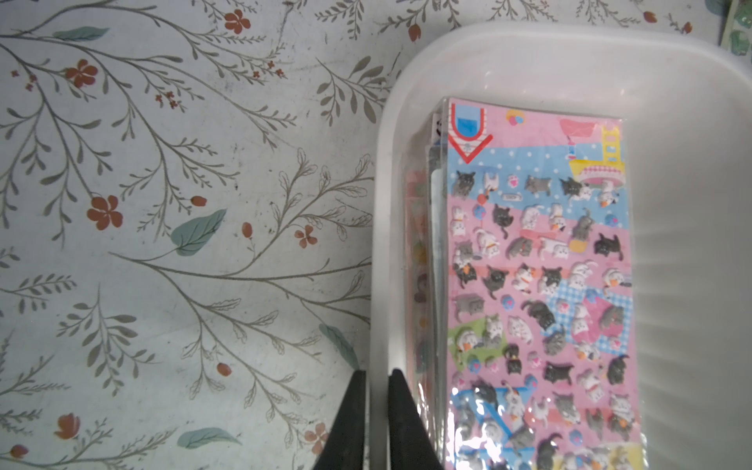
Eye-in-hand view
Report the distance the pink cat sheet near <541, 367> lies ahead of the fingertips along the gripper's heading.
15 mm
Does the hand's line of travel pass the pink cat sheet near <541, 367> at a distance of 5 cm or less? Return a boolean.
False
